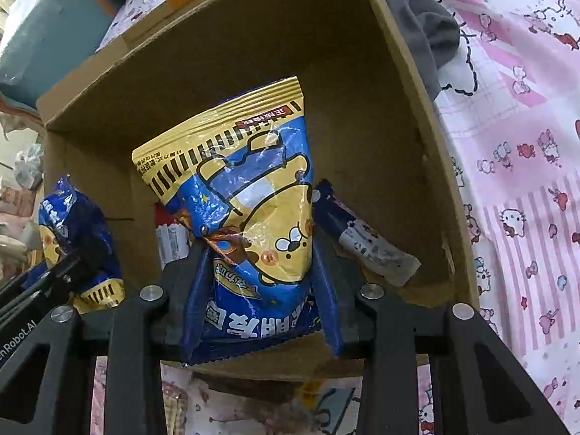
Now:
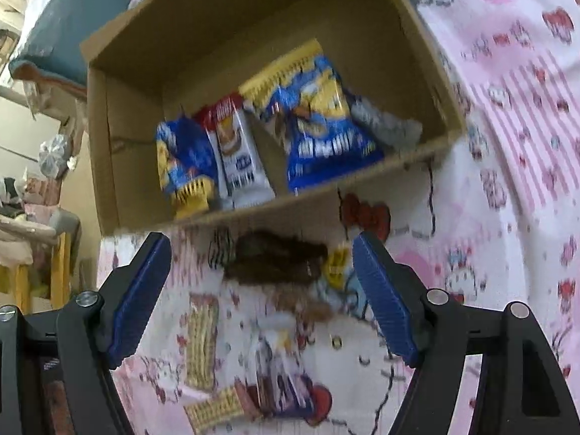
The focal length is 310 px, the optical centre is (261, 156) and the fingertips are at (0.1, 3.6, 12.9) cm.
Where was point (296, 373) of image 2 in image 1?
out of view
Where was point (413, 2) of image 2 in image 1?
[431, 94]
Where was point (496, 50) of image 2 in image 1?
[517, 164]
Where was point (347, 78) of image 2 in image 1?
[341, 188]
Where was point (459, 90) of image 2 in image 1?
[470, 213]
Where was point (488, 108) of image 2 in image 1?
[498, 237]
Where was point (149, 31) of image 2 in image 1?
[113, 99]
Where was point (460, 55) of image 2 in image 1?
[476, 165]
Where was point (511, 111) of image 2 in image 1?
[522, 240]
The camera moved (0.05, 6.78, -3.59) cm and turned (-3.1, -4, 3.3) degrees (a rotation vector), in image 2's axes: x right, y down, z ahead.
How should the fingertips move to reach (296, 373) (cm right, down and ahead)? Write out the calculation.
In image 1: out of view, so can't triangulate
Estimated depth ≈ 18.3 cm
Right of the camera ≈ 2.5 cm
Down from the camera ≈ 15.7 cm
From the fingertips = (right, down, depth) − fingertips = (2.5, 15.7, 18.3) − (0.1, 3.6, 12.9) = (2.4, 12.1, 5.4) cm
Between the fingers? no
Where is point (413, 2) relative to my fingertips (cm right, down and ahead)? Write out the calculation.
In image 1: (431, 94)
Lens distortion: too large to triangulate
Estimated depth ≈ 21.4 cm
Right of the camera ≈ 12.8 cm
Down from the camera ≈ -12.9 cm
From the fingertips = (right, down, depth) − fingertips = (12.8, -12.9, 21.4) − (0.1, 3.6, 12.9) = (12.7, -16.5, 8.5) cm
Between the fingers? no
